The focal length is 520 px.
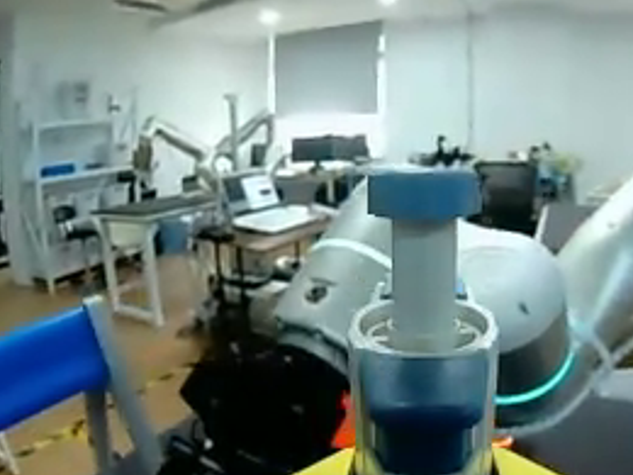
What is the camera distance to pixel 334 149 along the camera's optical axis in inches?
240.35

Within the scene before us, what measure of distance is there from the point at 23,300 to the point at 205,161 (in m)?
2.413

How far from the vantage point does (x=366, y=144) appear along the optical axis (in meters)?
5.892

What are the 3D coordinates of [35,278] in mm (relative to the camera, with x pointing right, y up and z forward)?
(-2781, -363, 4518)

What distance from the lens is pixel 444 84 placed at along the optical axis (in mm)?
5312

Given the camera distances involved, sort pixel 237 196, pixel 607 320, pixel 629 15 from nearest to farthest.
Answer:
1. pixel 607 320
2. pixel 237 196
3. pixel 629 15

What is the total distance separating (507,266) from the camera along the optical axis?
329 millimetres

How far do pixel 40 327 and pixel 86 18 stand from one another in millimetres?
5268

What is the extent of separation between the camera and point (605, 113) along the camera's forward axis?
175.03 inches

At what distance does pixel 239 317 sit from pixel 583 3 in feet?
14.199

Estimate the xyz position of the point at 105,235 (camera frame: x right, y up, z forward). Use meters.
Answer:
(-1.505, 0.028, 3.461)

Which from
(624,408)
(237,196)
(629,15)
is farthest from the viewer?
(629,15)

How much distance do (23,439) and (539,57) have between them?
528.4 cm

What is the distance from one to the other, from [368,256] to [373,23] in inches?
229.80

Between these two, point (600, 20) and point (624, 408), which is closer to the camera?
point (624, 408)

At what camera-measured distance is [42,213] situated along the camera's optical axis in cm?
415.4

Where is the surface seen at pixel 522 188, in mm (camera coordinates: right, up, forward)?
(1349, 332, 3219)

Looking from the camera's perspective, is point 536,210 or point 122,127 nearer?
point 536,210

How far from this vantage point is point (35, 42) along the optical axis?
4.221 metres

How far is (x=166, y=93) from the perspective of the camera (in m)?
5.519

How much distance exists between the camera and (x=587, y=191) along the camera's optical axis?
4669mm

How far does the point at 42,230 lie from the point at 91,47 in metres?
1.910
